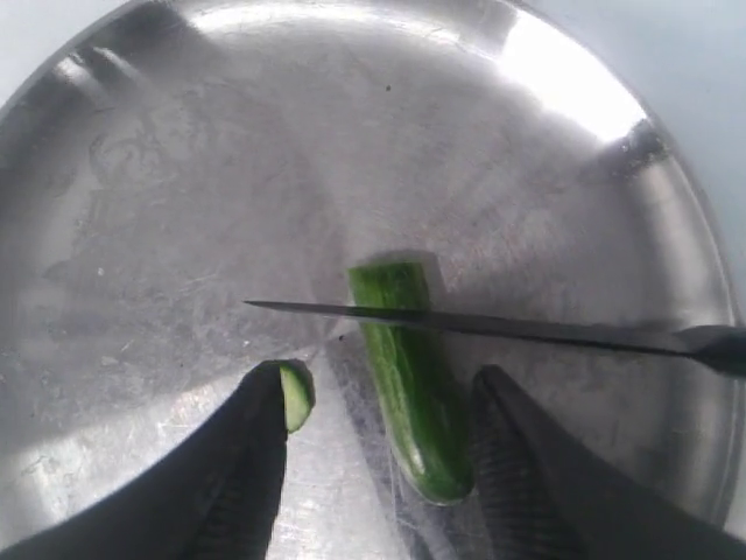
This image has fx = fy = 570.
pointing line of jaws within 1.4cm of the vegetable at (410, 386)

No

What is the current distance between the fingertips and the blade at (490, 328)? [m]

Roughly 0.081m

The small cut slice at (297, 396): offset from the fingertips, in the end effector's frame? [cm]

2.5cm to the left, 3.6cm down, 5.7cm forward

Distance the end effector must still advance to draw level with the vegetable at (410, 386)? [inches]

Roughly 2.0in

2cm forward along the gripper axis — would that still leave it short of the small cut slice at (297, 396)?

Yes

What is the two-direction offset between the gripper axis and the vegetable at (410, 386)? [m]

0.011m to the right, 0.028m down

